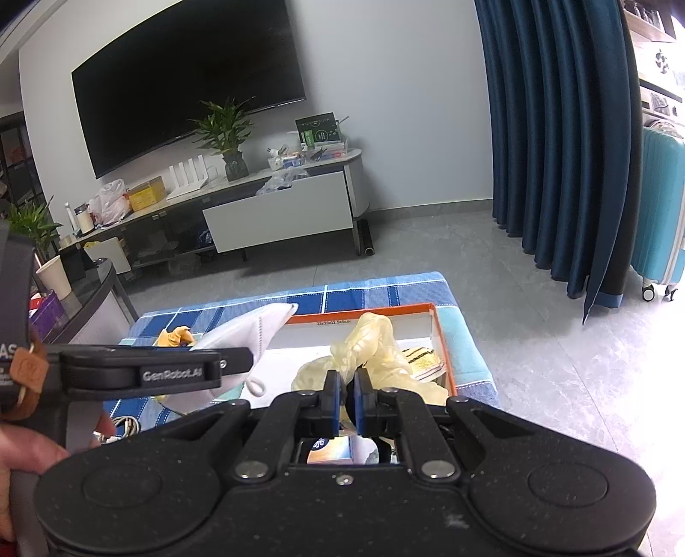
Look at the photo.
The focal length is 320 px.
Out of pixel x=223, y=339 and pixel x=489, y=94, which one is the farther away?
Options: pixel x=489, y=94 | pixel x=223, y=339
pixel x=489, y=94
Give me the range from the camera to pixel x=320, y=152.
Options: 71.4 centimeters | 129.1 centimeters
129.1 centimeters
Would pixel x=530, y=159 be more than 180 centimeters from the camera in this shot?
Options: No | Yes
No
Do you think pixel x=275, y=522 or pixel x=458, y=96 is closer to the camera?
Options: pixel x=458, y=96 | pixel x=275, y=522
pixel x=275, y=522
